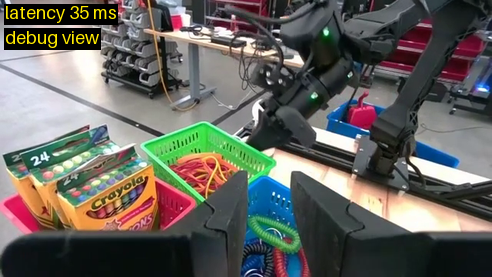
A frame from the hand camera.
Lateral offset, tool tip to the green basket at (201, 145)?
About 8.3 centimeters to the left.

